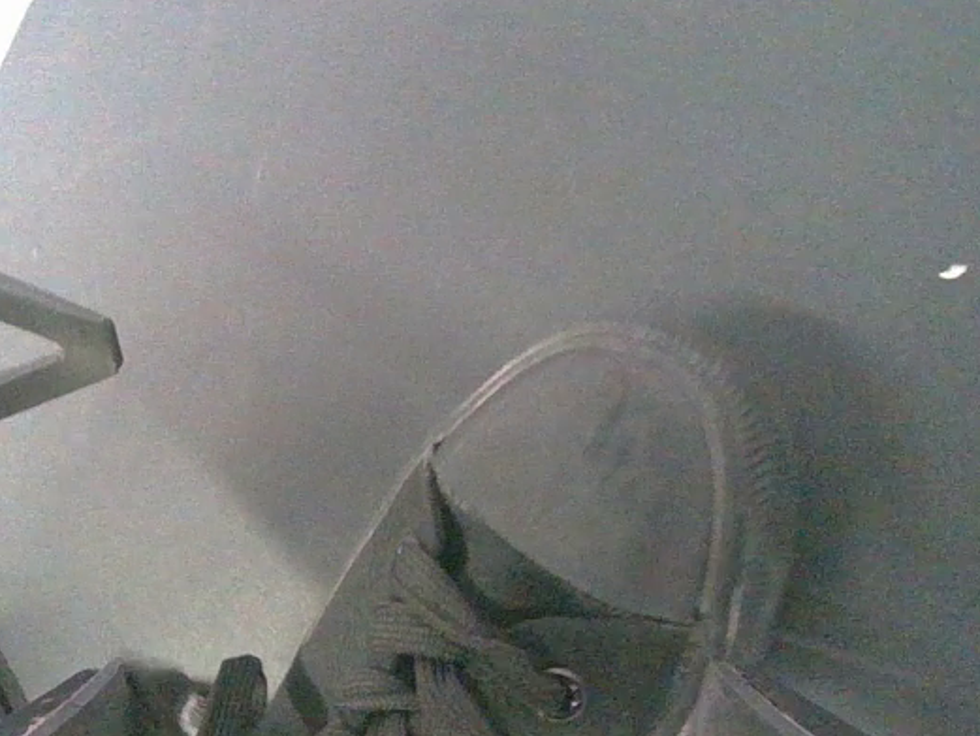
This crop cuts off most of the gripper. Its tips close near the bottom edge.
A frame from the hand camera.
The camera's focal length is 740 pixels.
Is it a move to the right to line the TCP up with the shoe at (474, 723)?
yep
wrist view, fingers at the shoe, up or down? Tell me briefly.
Down, in the image.
